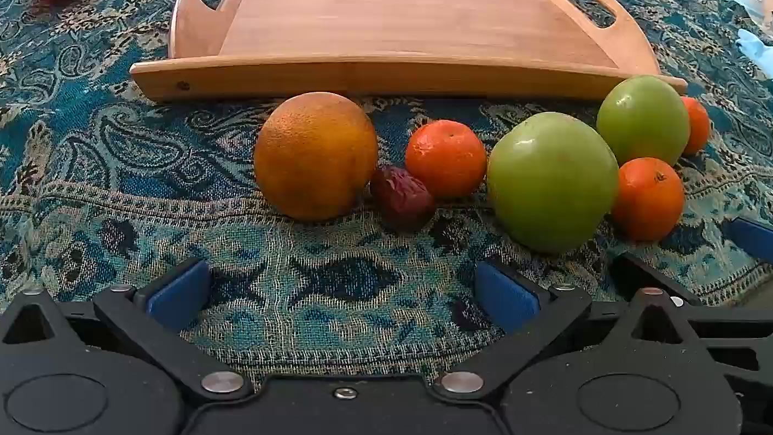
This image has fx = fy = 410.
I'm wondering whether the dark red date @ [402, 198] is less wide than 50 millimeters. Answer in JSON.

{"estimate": true}

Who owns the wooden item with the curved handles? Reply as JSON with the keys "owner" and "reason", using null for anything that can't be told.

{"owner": null, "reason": "The photo doesn't show who it belongs to."}

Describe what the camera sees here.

Several round fruits, some orange and some green, lie in a row on a patterned teal cloth, along with a small dark red, wrinkled item. A light wooden tray sits behind them. Black gripper parts with blue pads are visible along the bottom of the view.

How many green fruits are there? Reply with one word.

Two

